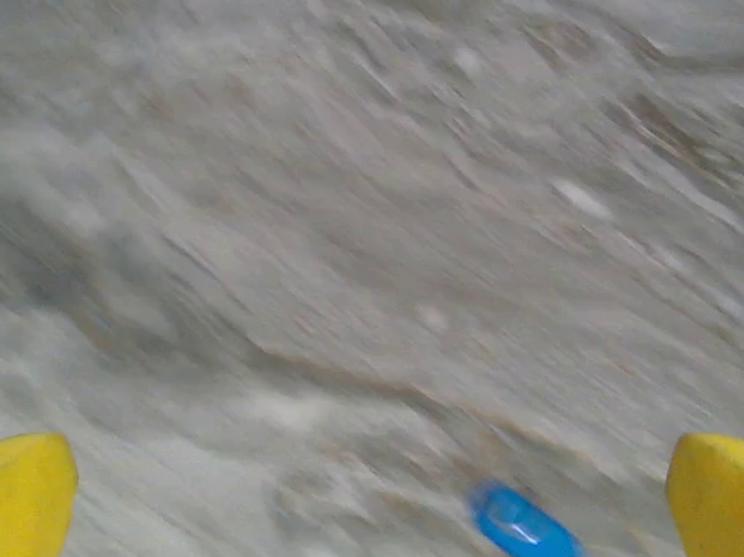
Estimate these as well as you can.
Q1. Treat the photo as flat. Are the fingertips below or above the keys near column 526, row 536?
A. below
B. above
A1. B

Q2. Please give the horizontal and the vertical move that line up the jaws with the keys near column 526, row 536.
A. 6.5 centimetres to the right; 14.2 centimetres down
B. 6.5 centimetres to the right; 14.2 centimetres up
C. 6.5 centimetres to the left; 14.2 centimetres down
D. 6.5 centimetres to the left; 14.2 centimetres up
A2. A

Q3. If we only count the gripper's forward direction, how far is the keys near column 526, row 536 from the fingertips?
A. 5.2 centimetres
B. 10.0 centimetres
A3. B

